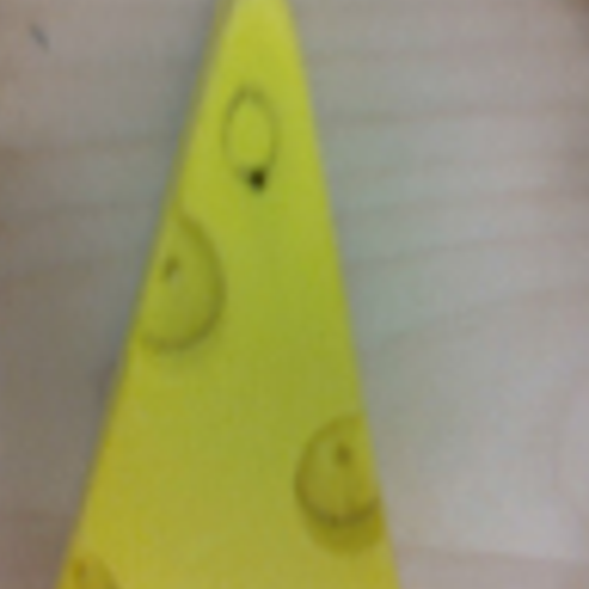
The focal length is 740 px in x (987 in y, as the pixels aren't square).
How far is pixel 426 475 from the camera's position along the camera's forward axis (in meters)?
0.12

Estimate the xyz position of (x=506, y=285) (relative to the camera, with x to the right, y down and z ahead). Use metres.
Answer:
(0.032, -0.001, 0.115)

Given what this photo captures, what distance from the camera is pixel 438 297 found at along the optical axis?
0.12 metres

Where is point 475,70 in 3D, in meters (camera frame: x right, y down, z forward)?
(0.026, -0.024, 0.107)

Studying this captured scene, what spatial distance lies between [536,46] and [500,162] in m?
0.01

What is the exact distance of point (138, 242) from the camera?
0.362 ft

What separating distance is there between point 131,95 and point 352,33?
32 mm

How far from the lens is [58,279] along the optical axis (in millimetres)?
111

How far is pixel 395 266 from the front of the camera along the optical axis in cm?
11.4

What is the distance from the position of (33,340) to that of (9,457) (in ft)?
0.05

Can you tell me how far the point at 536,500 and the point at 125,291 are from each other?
0.233ft

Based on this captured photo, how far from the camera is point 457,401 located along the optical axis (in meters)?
0.12

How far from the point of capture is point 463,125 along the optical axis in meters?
0.11

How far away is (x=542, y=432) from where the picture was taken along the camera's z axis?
122 mm
